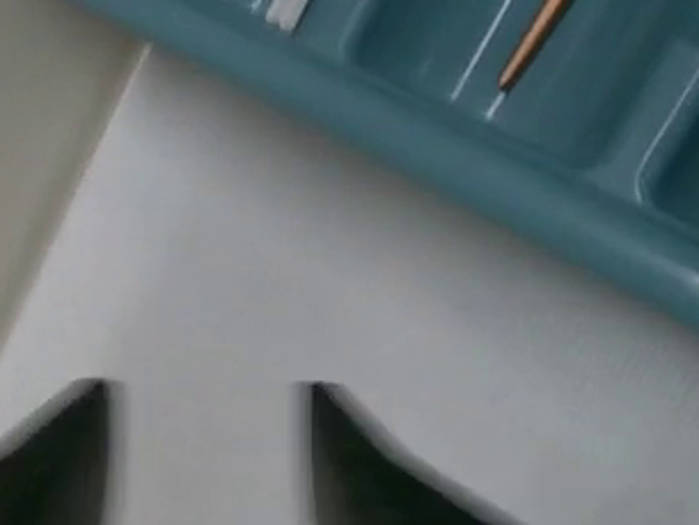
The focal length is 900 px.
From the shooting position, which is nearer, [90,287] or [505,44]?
[505,44]

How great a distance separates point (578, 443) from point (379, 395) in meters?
0.08

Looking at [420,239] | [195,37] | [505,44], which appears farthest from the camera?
[420,239]

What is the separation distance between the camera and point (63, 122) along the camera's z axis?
0.44m

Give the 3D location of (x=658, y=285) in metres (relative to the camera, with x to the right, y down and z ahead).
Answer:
(0.080, 0.006, 0.246)

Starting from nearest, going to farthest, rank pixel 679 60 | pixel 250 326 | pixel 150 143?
pixel 679 60
pixel 250 326
pixel 150 143

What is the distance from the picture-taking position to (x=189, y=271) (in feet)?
1.37

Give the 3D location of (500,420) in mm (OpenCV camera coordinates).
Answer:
(57, 60, 347)

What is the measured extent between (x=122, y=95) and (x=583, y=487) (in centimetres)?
28.4

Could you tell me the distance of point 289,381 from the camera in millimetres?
387

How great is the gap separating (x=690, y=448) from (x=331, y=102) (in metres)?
0.17

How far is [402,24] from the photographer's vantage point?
1.082 feet

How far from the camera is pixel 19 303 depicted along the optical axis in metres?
0.46

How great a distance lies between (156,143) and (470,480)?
0.36m

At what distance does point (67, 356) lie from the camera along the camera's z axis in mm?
441

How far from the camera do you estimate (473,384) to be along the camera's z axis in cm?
35.3

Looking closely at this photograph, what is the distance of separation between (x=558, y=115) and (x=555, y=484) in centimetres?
13.4

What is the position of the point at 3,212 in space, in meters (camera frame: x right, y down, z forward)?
(-0.174, -0.026, 0.436)

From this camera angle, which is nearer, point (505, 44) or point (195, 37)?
point (195, 37)

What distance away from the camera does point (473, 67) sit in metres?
0.34

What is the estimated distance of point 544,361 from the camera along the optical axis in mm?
344

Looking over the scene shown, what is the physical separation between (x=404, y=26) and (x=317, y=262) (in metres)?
0.11
